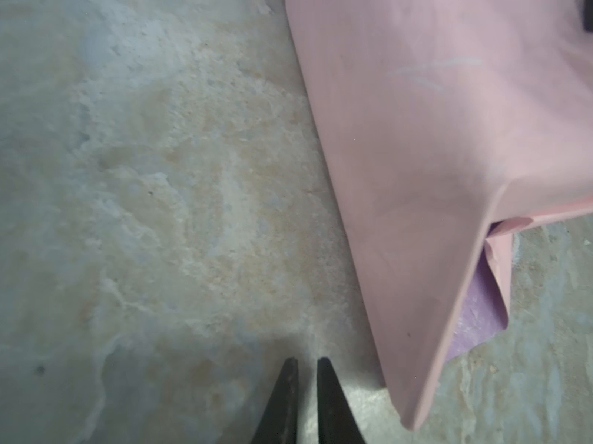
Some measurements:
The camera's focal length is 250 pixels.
Estimate the distance between the camera and the spot at (239, 268). Answer in mm. -> That's 105 millimetres.
quick check: the spot at (325, 426) or the spot at (122, 317) closer to cam? -> Should be the spot at (325, 426).
If I drew a straight line from the spot at (325, 426) to the spot at (53, 108), how long would it be? Answer in mm. -> approx 141 millimetres
Would you say the spot at (334, 393) is behind the spot at (35, 187), depth-wise, from the camera's view? Reply YES or NO. -> NO
the depth at the spot at (146, 94)? Answer in mm. -> Estimated at 115 millimetres.
Camera distance of the spot at (53, 108)? Answer in mm. -> That's 102 millimetres.
What is the true 3D distance from the spot at (239, 268) to the spot at (35, 187)? Answer in mm. -> Somewhere around 75 millimetres.
